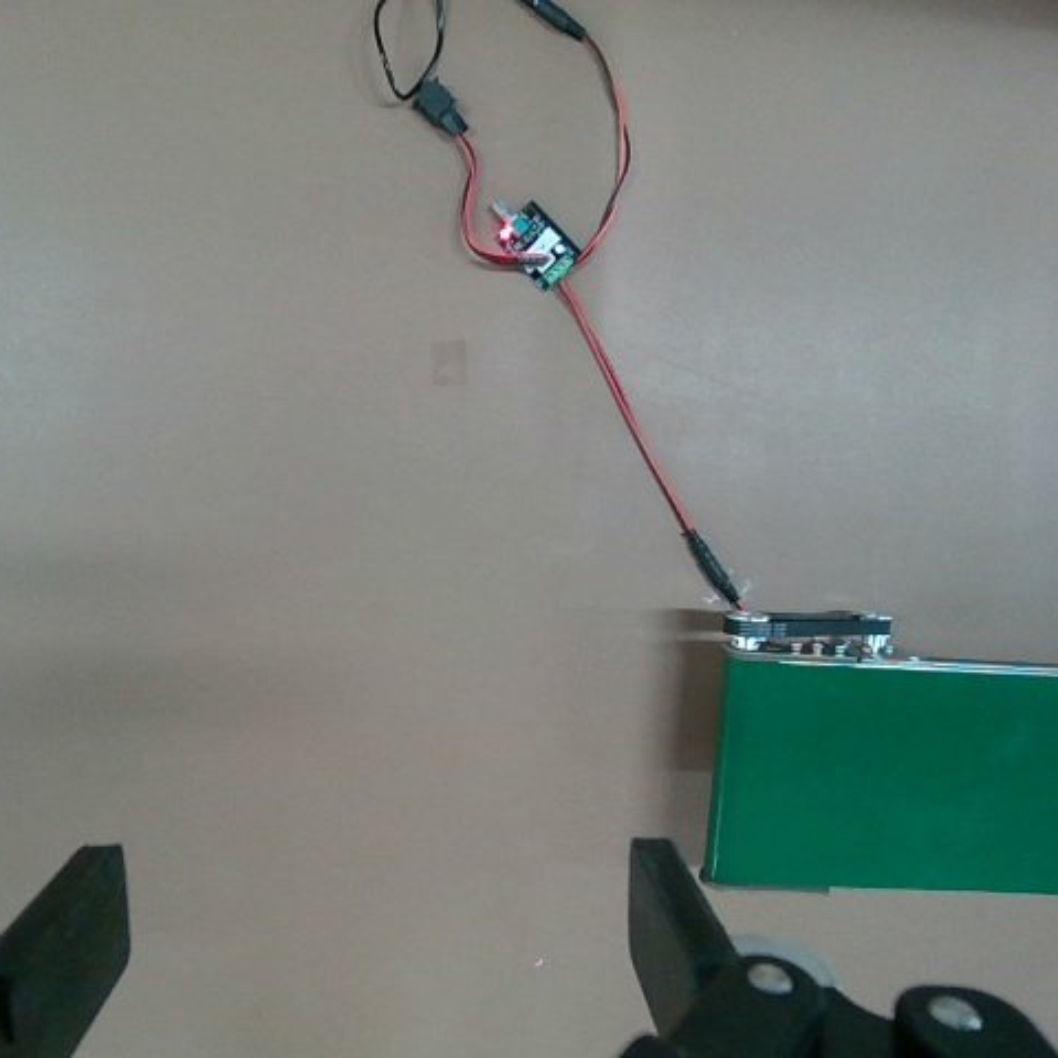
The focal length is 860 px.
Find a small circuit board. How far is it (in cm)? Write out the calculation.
Pixel: (525, 230)
Endpoints: (497, 201), (564, 274)
Span in pixels = √((564 - 497)² + (274 - 201)²) = 99 px
True span ≈ 6.6 cm
Depth = focal length · true span / span in pixels = 860 · 6.6 / 99 = 57.3 cm
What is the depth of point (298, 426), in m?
0.576
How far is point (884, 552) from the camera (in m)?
0.600
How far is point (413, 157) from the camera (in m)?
0.558
